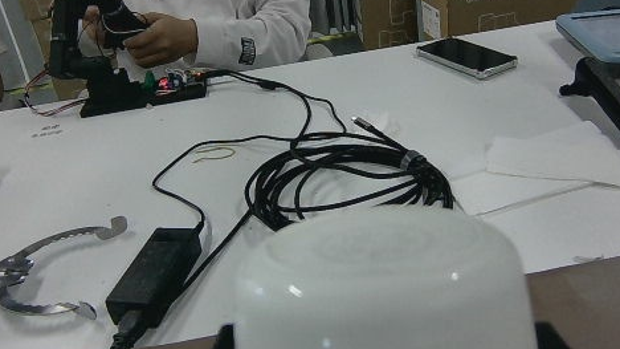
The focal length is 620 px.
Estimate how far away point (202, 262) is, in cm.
61.1
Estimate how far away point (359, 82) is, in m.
0.96
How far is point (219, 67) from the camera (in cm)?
127.3
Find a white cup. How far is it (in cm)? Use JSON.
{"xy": [390, 341], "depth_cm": 10.3}
